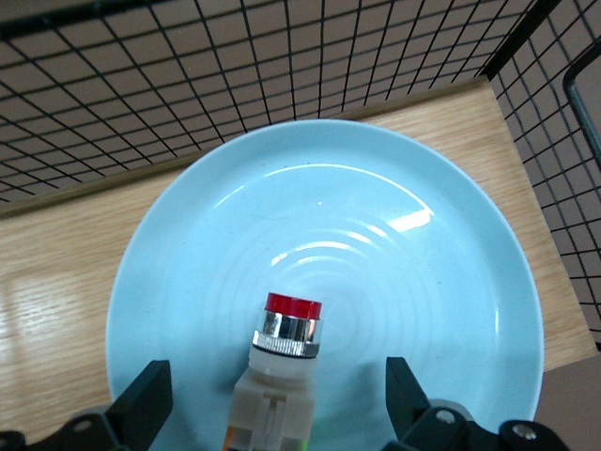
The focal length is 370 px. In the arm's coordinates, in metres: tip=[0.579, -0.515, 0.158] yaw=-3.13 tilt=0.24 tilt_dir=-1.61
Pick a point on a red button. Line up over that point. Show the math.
Red button: pixel (283, 304)
Where the gripper would land: (280, 367)
Offset right in the picture ≈ 0.002 m
Offset up in the picture ≈ 0.029 m
Picture right, in the arm's axes = (cos(yaw), sin(yaw)) = (cos(-3.13), sin(-3.13)) = (-1.000, -0.012)
Picture up, in the arm's axes = (-sin(yaw), cos(yaw)) = (0.012, -1.000)
Move = offset right × picture right + offset up × picture up = 0.002 × (-1.000, -0.012) + 0.029 × (0.012, -1.000) = (-0.002, -0.029) m
Target = tip + move = (0.579, -0.515) + (-0.002, -0.029) = (0.577, -0.544) m
Distance to move = √((-0.002)² + (-0.029)²) = 0.029 m
Lined up already (within 0.02 m)? 0.029 ≥ 0.02, so no
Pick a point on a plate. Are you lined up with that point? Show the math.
Plate: pixel (345, 215)
Where the gripper would land: (280, 367)
Offset right in the picture ≈ 0.032 m
Offset up in the picture ≈ 0.070 m
Picture right, in the arm's axes = (cos(yaw), sin(yaw)) = (cos(-3.13), sin(-3.13)) = (-1.000, -0.012)
Picture up, in the arm's axes = (-sin(yaw), cos(yaw)) = (0.012, -1.000)
Move = offset right × picture right + offset up × picture up = 0.032 × (-1.000, -0.012) + 0.070 × (0.012, -1.000) = (-0.031, -0.070) m
Target = tip + move = (0.579, -0.515) + (-0.031, -0.070) = (0.548, -0.585) m
Distance to move = √((-0.031)² + (-0.070)²) = 0.077 m
Lined up (within 0.02 m)? 0.077 ≥ 0.02, so no
